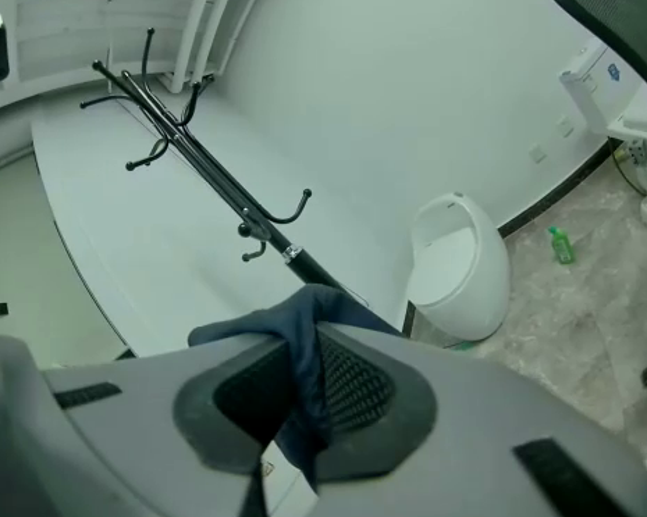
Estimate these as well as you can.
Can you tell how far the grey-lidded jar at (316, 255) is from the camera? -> No grey-lidded jar in view, so I can't say.
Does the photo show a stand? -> Yes
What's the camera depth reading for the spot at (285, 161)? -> Roughly 4.9 ft.
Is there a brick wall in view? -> No
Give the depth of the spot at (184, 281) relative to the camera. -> Close to 2.5 ft.
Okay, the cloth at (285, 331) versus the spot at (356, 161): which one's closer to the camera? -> The cloth at (285, 331), by the look of it.
